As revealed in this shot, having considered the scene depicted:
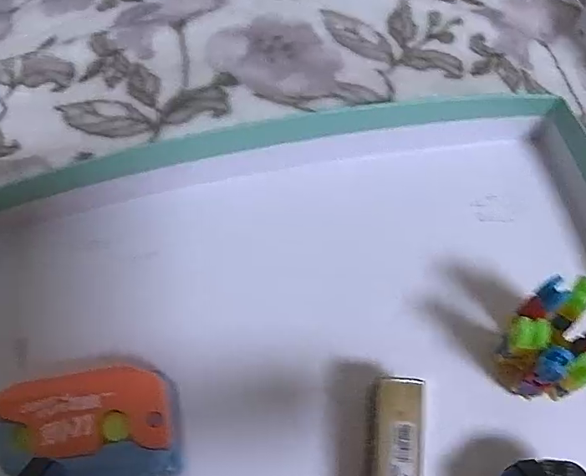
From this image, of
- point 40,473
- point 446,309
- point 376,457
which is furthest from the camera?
point 446,309

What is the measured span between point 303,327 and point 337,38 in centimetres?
17.0

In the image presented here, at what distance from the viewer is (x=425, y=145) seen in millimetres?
234

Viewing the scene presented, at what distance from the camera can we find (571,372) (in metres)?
0.15

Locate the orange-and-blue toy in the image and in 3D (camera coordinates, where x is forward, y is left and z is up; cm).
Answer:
[91,425], at (15.7, 6.9, -6.2)

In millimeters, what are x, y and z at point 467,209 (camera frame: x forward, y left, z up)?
(220, -77, 14)

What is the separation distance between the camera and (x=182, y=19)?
0.29 meters

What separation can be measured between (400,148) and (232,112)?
84mm

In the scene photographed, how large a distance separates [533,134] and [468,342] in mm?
117

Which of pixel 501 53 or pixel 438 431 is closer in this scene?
pixel 438 431

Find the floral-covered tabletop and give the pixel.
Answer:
[271,7]

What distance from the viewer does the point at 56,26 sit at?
0.30m

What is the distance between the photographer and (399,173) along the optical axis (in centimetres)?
22.9

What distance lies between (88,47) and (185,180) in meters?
0.13

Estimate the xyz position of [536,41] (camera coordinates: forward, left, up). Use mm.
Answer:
(278, -149, 126)

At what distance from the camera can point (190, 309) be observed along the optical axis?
199mm

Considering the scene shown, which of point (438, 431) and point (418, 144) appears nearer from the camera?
point (438, 431)

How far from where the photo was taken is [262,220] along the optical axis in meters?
0.22

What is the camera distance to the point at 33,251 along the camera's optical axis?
0.21 metres
